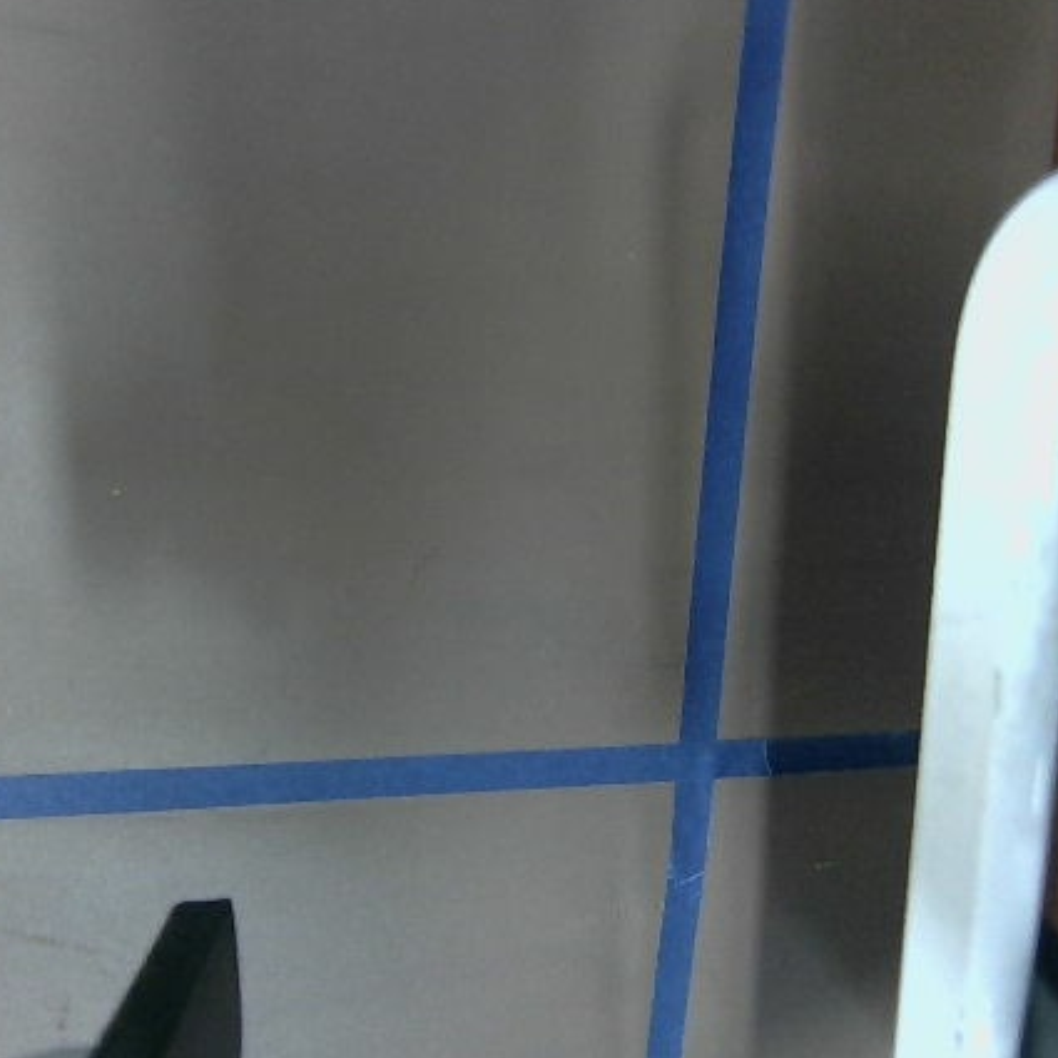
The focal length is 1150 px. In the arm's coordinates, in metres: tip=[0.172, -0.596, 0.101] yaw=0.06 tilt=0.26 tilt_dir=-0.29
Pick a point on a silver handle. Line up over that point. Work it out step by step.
Silver handle: at (1006, 650)
Spot straight below the gripper: (433, 669)
Error right in the picture ~ 0.040 m
Error up in the picture ~ 0.046 m
Picture right, in the arm's axes = (cos(yaw), sin(yaw)) = (cos(0.06), sin(0.06)) = (0.998, 0.060)
Picture up, in the arm's axes = (-sin(yaw), cos(yaw)) = (-0.060, 0.998)
Move = error right * picture right + error up * picture up = 0.040 * (0.998, 0.060) + 0.046 * (-0.060, 0.998) = (0.037, 0.048) m
New position = tip + move = (0.172, -0.596) + (0.037, 0.048) = (0.209, -0.548) m
Distance to move = sqrt(0.037**2 + 0.048**2) = 0.061 m
Lined up already (within 0.02 m)? 0.061 >= 0.02, so no
